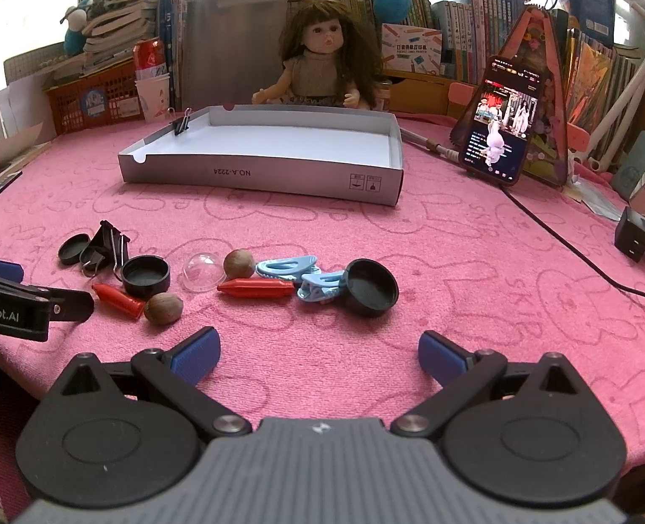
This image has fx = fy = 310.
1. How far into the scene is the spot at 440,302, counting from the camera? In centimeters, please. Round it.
That's 18 centimeters.
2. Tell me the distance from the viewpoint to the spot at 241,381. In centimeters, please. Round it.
Its depth is about 14 centimeters.
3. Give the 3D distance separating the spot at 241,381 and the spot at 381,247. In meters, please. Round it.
Best guess: 0.14 meters.
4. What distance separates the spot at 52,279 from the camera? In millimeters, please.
182 millimeters or so.
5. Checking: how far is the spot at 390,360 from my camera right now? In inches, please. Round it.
6 inches.
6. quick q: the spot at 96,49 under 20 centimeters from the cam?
No.
